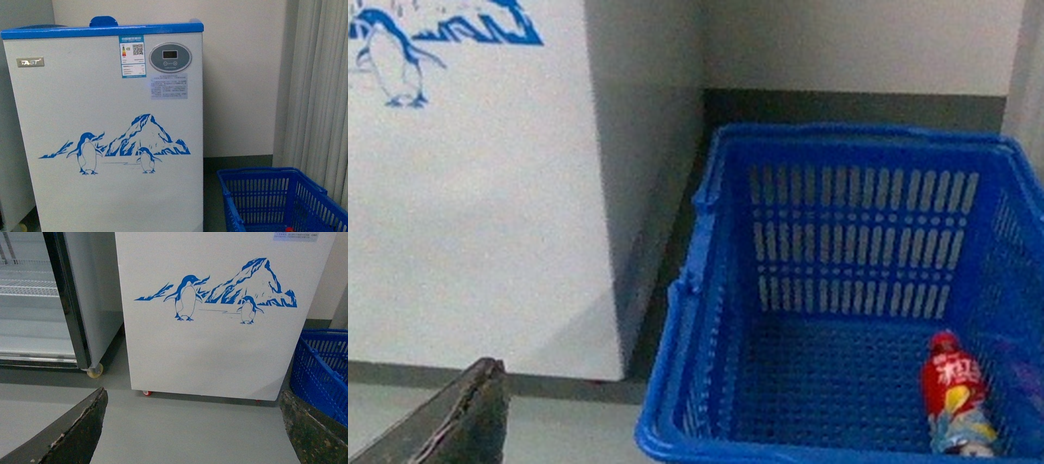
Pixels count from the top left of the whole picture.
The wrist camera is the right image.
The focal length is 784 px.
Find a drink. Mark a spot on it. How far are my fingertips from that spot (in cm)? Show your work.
Where the fingertips would meet: pixel (819, 389), depth: about 10.0 cm
Drink: pixel (957, 396), depth: about 71.6 cm
Ahead = object depth - fingertip depth = 71.6 - 10.0 = 61.6 cm
Right of the fingertips: about 17.4 cm
Down from the fingertips: about 14.4 cm
Straight-line distance = sqrt(ahead^2 + right^2 + down^2) = sqrt(61.6^2 + 17.4^2 + 14.4^2) = 65.6 cm
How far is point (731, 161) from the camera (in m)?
0.776
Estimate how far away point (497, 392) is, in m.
0.098
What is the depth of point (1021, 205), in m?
0.682
